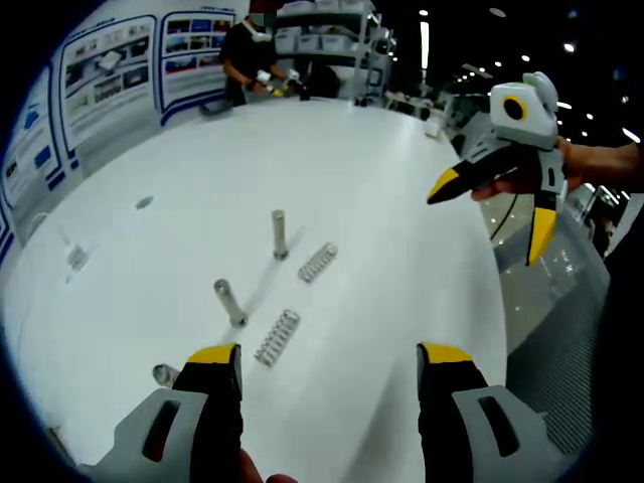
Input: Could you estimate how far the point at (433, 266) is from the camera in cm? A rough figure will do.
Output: 25 cm
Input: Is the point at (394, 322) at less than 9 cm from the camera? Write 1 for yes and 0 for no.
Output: 0
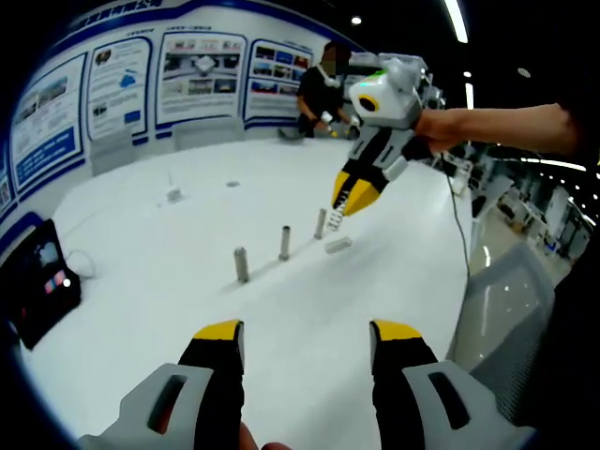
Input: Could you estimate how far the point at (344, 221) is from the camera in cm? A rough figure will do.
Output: 43 cm
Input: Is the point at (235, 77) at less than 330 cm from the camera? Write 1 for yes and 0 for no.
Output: 1
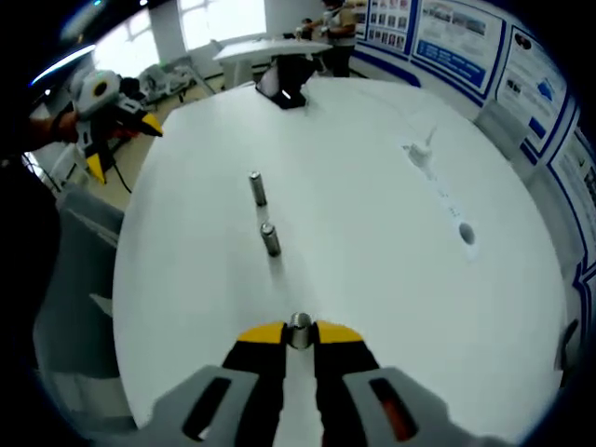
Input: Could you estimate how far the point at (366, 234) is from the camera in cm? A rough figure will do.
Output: 24 cm
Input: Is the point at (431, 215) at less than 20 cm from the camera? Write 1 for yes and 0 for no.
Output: 0
